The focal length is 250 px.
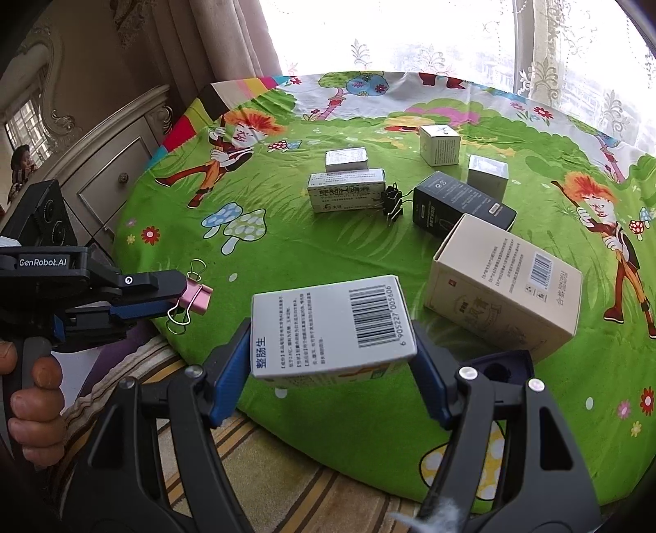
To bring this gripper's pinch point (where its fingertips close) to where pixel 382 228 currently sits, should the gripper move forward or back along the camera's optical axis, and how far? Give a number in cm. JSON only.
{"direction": "forward", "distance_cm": 9.6}

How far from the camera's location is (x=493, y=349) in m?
0.135

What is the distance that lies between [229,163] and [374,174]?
277 millimetres

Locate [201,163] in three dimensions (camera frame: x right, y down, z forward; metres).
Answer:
(-0.224, -0.156, 0.373)

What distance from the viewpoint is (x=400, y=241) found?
211 millimetres

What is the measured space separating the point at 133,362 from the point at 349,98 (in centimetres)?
58.6

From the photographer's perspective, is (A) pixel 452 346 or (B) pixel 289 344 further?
(A) pixel 452 346

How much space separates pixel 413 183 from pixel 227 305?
226 millimetres

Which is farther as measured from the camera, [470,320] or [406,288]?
[406,288]

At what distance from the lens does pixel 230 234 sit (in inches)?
10.10

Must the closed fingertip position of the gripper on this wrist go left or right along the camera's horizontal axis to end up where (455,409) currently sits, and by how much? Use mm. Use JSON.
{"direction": "right", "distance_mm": 37}

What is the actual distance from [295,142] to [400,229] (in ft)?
0.877

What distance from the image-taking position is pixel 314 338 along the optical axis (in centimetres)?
9.7

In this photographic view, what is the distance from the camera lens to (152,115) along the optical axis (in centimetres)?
43.7

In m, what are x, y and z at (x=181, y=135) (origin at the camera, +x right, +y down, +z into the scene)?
(-0.268, -0.211, 0.355)

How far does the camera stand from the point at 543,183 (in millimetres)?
232

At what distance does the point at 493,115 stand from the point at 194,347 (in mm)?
556

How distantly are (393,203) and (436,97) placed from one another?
0.369 m

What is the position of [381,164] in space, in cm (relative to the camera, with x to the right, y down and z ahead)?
(6.2, -11.3, 29.8)

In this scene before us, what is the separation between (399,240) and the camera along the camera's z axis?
212mm

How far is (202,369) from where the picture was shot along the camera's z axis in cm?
7.3

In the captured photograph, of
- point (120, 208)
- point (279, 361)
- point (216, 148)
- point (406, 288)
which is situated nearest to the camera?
point (279, 361)

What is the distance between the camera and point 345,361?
9.0 cm

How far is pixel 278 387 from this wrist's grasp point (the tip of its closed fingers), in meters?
0.044

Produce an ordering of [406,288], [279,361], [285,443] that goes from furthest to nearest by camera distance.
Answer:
[406,288]
[285,443]
[279,361]

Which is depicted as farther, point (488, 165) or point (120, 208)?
point (120, 208)

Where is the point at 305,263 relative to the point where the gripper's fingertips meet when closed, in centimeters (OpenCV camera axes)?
(-2.4, -2.8, 8.4)
